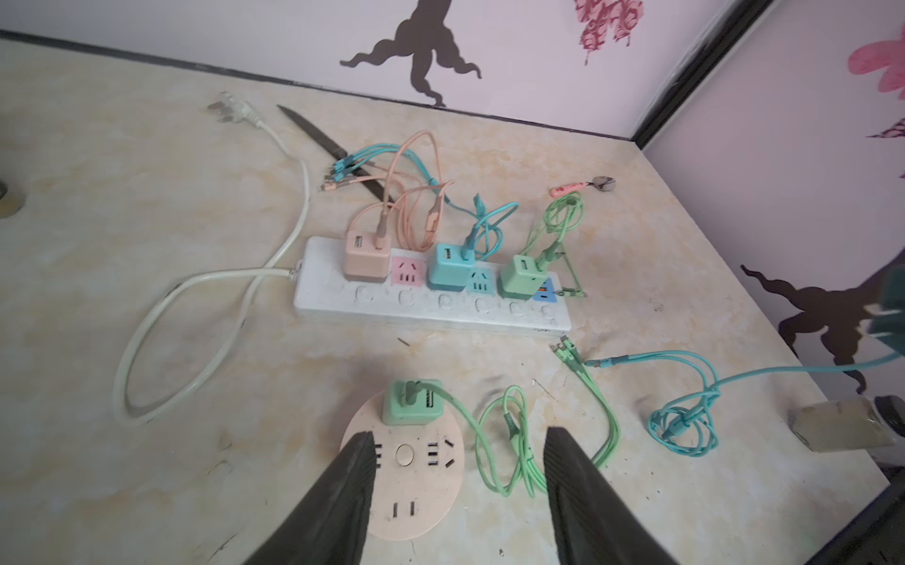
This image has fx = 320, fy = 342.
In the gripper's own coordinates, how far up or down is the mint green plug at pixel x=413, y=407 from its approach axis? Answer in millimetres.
down 95 millimetres
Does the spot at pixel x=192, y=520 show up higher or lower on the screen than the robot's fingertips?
lower
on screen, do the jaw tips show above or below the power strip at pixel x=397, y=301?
below
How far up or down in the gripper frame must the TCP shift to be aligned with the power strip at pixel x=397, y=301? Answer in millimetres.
down 80 millimetres
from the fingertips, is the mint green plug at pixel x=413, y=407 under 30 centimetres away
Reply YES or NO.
YES
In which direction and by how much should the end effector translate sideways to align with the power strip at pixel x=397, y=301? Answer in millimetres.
left 58 millimetres
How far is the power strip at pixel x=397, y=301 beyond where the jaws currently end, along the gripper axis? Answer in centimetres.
20.7 centimetres
